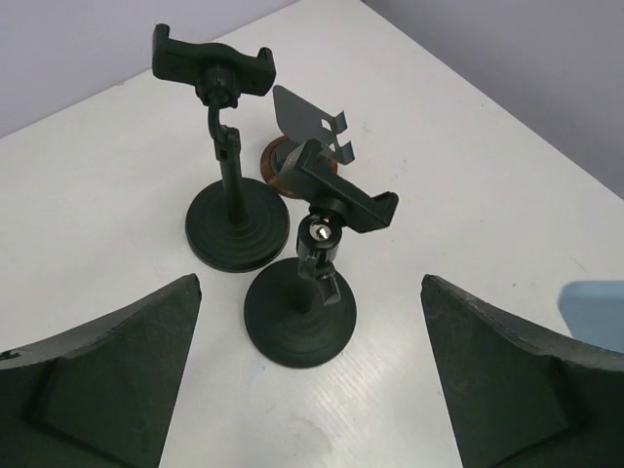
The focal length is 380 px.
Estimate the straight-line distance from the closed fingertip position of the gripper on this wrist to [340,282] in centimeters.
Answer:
24.8

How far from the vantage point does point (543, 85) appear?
548mm

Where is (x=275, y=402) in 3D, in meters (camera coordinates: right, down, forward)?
(-0.036, 0.148, 0.349)

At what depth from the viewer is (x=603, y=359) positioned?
6.9 centimetres

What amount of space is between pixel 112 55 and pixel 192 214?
9.46 inches

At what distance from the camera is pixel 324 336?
36.5 centimetres

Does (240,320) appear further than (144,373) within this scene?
Yes

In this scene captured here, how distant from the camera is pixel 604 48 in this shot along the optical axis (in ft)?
1.552

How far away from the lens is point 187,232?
399mm

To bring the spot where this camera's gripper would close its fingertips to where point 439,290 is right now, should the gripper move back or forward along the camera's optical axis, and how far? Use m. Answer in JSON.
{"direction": "back", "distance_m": 0.020}

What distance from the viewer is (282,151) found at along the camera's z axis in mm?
445

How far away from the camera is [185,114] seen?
485 millimetres

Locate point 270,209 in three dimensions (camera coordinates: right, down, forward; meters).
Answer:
(-0.048, -0.034, 0.421)

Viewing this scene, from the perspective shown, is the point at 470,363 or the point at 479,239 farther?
the point at 479,239

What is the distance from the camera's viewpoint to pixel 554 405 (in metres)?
0.068

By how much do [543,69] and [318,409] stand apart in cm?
54.3

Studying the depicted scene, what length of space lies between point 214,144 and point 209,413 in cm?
23.3

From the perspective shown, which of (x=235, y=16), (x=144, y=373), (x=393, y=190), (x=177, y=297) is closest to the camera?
(x=144, y=373)

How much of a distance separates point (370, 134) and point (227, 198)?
9.01 inches

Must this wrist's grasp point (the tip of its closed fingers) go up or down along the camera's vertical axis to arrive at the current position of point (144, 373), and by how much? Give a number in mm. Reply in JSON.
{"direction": "down", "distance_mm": 19}

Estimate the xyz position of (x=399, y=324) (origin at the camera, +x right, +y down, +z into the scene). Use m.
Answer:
(0.087, 0.086, 0.393)

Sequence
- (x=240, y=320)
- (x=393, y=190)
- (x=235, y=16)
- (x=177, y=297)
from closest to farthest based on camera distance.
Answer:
1. (x=177, y=297)
2. (x=240, y=320)
3. (x=393, y=190)
4. (x=235, y=16)

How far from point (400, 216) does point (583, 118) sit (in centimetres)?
32.7

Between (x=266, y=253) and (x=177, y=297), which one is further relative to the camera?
(x=266, y=253)

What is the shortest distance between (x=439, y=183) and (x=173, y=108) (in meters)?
0.351

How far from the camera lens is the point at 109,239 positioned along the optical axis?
0.401m

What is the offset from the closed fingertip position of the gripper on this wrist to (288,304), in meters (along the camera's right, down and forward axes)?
(-0.024, 0.045, 0.221)
